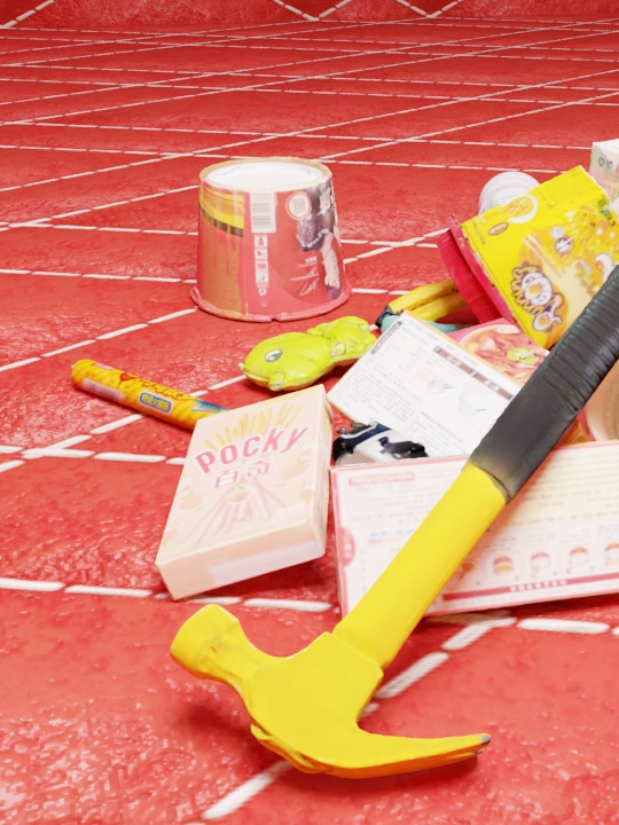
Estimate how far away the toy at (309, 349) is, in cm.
76.3
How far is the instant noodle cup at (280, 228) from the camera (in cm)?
89.2
